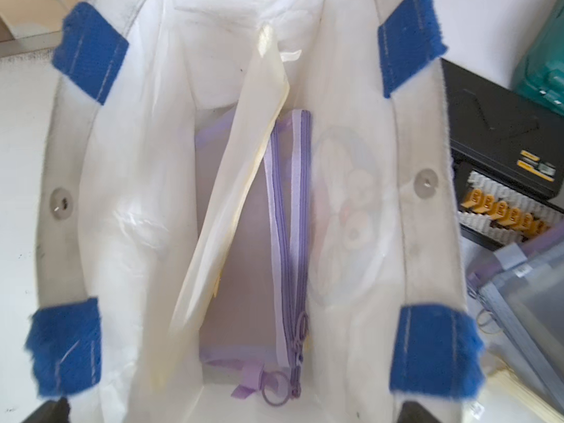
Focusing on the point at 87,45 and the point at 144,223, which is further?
the point at 144,223

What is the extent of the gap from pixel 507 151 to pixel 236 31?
31.4 centimetres

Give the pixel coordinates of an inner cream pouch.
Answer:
[242, 154]

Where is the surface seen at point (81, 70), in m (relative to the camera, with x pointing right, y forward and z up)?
(-0.103, 0.168, 0.067)

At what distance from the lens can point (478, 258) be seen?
16.15 inches

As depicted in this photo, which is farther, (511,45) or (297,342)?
(511,45)

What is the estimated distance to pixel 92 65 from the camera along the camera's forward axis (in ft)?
0.569

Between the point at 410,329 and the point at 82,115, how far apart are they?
0.633 feet

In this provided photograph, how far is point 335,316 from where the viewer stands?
0.232 metres

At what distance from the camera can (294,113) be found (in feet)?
0.982

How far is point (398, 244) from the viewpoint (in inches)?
7.57

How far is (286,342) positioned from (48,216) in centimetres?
18.6

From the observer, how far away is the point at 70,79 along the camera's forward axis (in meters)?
0.163

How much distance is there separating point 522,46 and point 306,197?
0.360m

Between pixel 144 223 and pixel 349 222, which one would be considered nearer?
pixel 349 222

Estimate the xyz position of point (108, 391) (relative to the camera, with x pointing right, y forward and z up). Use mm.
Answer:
(-88, 164, -85)

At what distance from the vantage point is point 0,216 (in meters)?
0.354

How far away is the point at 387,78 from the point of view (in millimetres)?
204
